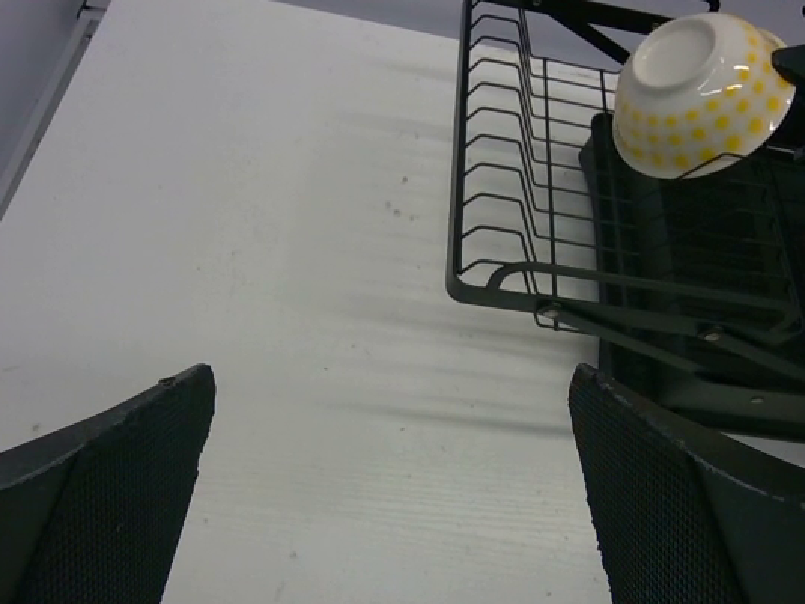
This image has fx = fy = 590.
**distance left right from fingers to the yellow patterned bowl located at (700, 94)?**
19.0cm right, approximately.

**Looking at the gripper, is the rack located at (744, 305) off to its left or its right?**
I'm going with right.

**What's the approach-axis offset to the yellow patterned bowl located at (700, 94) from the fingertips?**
Still 26.6cm.

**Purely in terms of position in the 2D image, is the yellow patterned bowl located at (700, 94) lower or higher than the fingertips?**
In the 2D image, the yellow patterned bowl located at (700, 94) appears higher than the fingertips.

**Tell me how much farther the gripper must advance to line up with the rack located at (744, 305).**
13.1cm ahead.

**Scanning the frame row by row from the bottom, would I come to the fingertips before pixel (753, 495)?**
No.

